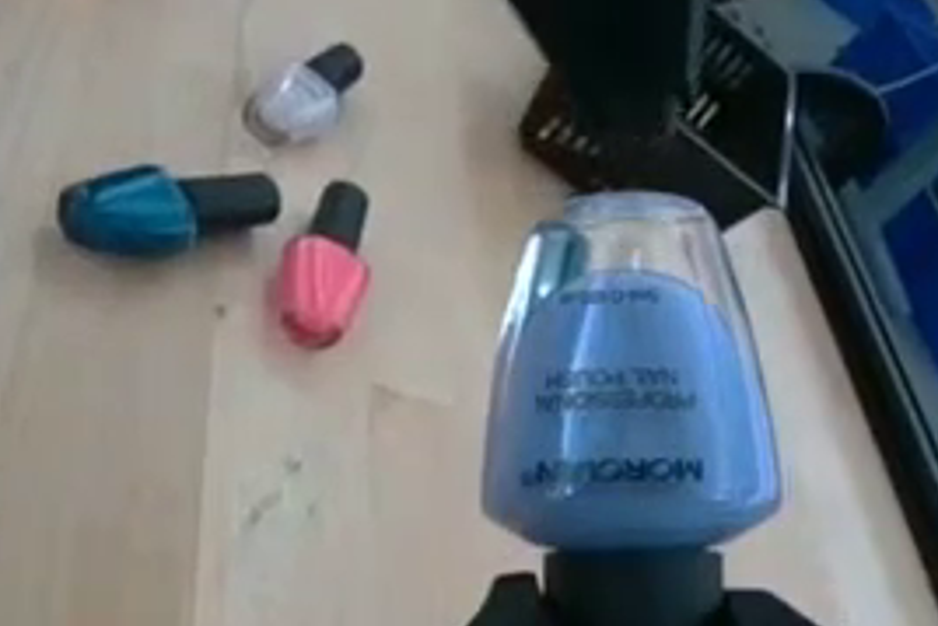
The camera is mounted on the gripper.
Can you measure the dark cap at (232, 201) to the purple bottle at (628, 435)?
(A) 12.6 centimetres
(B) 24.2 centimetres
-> B
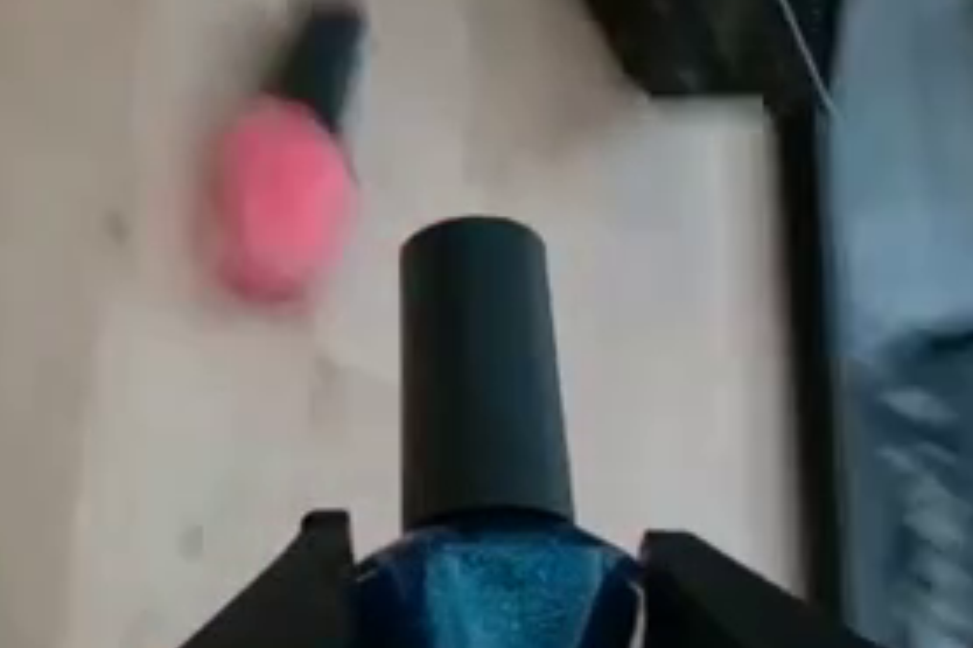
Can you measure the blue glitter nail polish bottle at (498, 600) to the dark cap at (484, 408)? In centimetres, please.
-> 1.9 centimetres.
